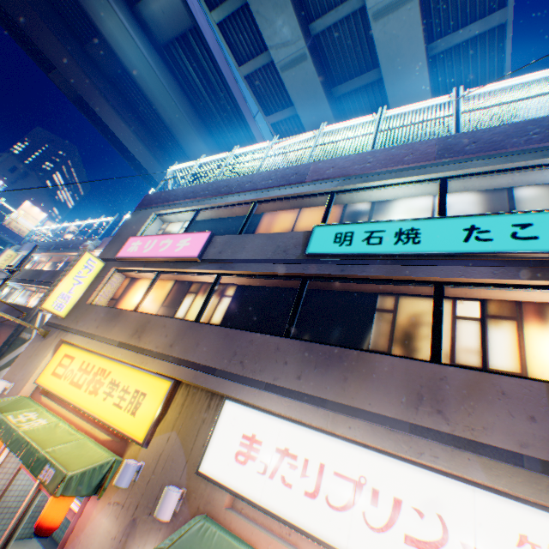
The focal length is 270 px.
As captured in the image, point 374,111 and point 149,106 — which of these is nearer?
point 374,111

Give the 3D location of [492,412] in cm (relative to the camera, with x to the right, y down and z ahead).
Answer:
(294, 185, 370)

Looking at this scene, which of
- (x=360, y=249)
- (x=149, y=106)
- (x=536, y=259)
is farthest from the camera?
(x=149, y=106)

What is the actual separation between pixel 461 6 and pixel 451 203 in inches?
544

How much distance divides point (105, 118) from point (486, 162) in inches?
1222

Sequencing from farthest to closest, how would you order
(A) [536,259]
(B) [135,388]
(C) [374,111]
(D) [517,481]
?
(C) [374,111]
(B) [135,388]
(A) [536,259]
(D) [517,481]

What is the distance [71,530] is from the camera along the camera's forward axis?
5.51 metres

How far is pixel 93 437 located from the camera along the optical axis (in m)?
6.66

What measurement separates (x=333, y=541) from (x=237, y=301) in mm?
5324

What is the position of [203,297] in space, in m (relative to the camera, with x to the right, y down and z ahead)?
(-2.18, 0.70, 8.45)

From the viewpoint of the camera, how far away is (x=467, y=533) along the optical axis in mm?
3254

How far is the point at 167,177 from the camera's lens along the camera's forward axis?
14672 mm

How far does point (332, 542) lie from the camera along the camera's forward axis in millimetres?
3699

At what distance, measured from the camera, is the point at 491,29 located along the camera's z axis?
1361 cm

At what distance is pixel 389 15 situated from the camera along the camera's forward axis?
13039 millimetres

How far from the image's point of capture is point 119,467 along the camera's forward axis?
5891mm

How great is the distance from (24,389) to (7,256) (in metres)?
24.4

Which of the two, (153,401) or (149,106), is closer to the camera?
(153,401)

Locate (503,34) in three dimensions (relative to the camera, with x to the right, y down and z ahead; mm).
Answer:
(11331, -11839, 13555)

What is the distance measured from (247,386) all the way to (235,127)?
24.2m

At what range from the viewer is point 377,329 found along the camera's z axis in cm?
562

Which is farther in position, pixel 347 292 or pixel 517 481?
pixel 347 292

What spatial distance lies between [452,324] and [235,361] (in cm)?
431
